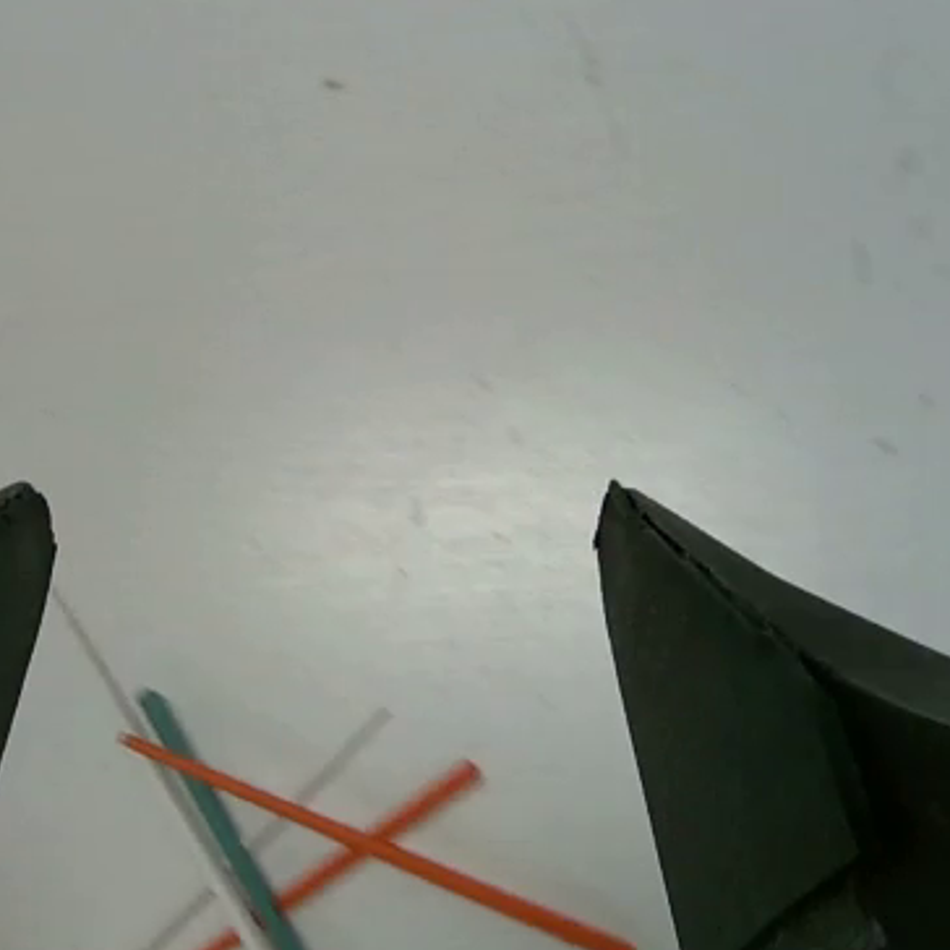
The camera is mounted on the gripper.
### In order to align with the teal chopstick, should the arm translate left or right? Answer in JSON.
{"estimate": "left"}

